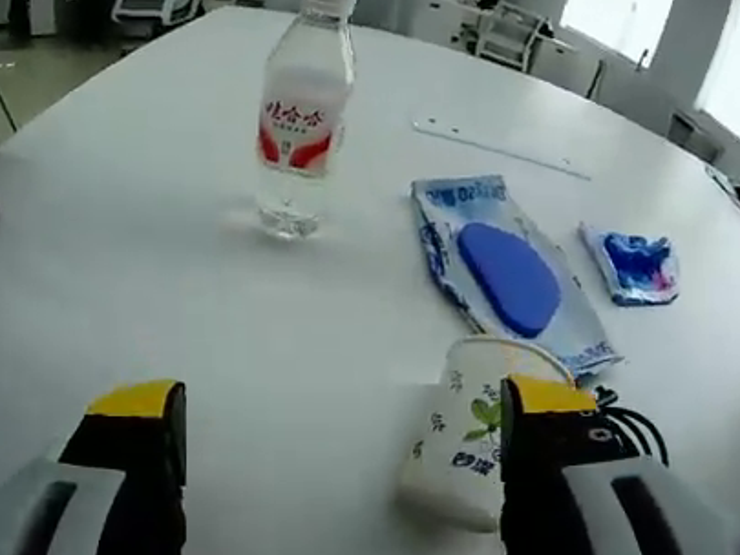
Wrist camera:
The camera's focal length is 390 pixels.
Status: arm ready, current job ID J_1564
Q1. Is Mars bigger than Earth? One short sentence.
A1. No, Mars is smaller than Earth.

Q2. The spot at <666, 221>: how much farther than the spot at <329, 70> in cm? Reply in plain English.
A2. Depth-wise, the spot at <666, 221> exceeds the spot at <329, 70> by 30.8 cm.

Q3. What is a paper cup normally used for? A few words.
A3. Holding drinks

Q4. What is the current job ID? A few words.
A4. Job ID J_1564

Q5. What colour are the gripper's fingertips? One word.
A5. Yellow

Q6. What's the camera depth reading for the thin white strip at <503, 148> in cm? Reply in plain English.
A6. Measured from the camera, the thin white strip at <503, 148> is 48.3 cm away.

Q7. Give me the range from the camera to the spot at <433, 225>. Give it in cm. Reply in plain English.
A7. The distance between the lens and the spot at <433, 225> is 30.4 cm.

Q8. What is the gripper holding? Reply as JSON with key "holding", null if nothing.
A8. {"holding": null}

